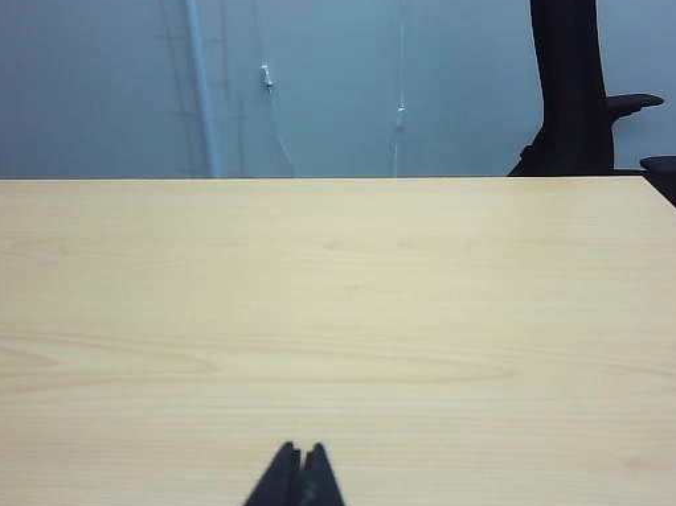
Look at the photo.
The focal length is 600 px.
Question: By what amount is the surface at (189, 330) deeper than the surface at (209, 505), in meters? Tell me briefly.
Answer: Something like 0.14m.

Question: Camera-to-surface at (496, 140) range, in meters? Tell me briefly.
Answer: It's roughly 1.91m from the lens.

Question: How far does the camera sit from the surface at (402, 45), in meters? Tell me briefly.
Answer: That's 1.81m.

